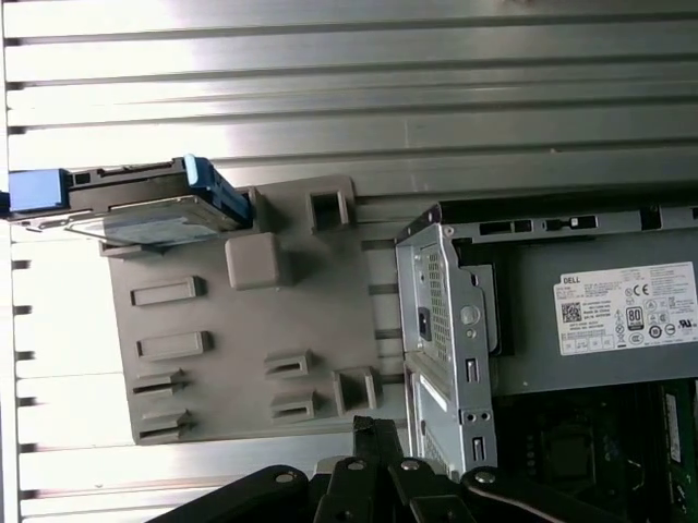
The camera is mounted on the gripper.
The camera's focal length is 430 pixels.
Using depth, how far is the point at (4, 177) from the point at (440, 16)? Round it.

Somewhere around 41 centimeters.

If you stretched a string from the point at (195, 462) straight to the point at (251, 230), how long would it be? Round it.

Somewhere around 21 centimeters.

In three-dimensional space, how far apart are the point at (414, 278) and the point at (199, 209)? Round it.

I'd say 19 centimeters.

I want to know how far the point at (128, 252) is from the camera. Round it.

It's roughly 33 centimeters from the lens.

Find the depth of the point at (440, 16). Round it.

The depth is 39 centimeters.

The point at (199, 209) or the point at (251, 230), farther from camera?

The point at (251, 230) is further away.

